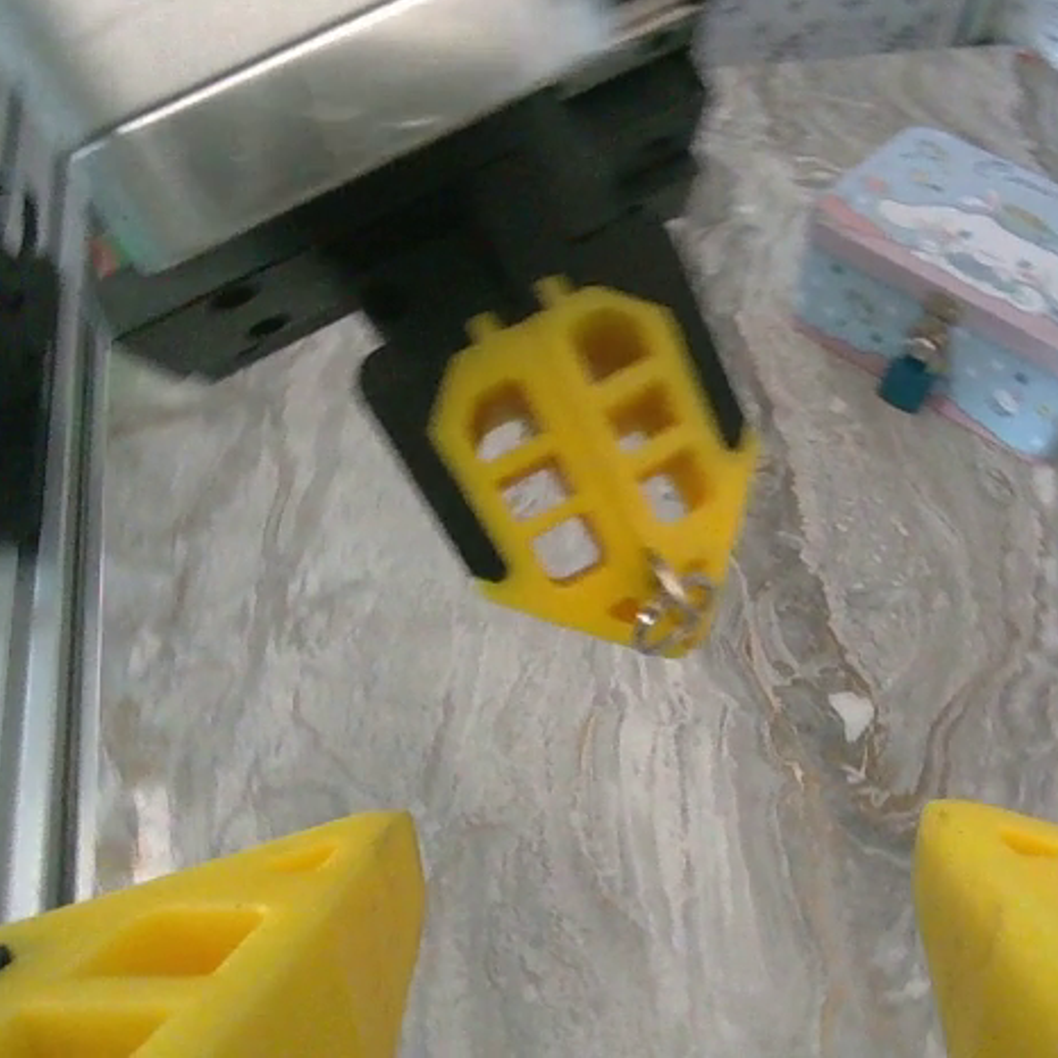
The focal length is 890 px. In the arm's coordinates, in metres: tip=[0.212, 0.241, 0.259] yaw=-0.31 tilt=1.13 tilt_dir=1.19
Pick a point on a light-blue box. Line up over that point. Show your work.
Light-blue box: pixel (997, 287)
Where the gripper would land: below the image
Offset right in the image: about 0.186 m
Offset up in the image: about 0.324 m
Image right, in the arm's axes = (cos(yaw), sin(yaw)) = (cos(-0.31), sin(-0.31)) = (0.952, -0.305)
Image up, in the arm's axes = (-sin(yaw), cos(yaw)) = (0.305, 0.952)
Move = offset right * image right + offset up * image up = 0.186 * (0.952, -0.305) + 0.324 * (0.305, 0.952) = (0.276, 0.252) m
New position = tip + move = (0.212, 0.241) + (0.276, 0.252) = (0.488, 0.493) m
Distance to move = sqrt(0.276^2 + 0.252^2) = 0.374 m
Already lined up (within 0.02 m)? 0.374 >= 0.02, so no
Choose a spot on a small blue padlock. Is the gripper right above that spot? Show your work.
Small blue padlock: pixel (911, 380)
Where the gripper would land: below the image
Offset right in the image: about 0.160 m
Offset up in the image: about 0.314 m
Image right, in the arm's axes = (cos(yaw), sin(yaw)) = (cos(-0.31), sin(-0.31)) = (0.952, -0.305)
Image up, in the arm's axes = (-sin(yaw), cos(yaw)) = (0.305, 0.952)
Move = offset right * image right + offset up * image up = 0.160 * (0.952, -0.305) + 0.314 * (0.305, 0.952) = (0.248, 0.250) m
New position = tip + move = (0.212, 0.241) + (0.248, 0.250) = (0.460, 0.491) m
Distance to move = sqrt(0.248^2 + 0.250^2) = 0.352 m
Lined up (within 0.02 m)? 0.352 >= 0.02, so no
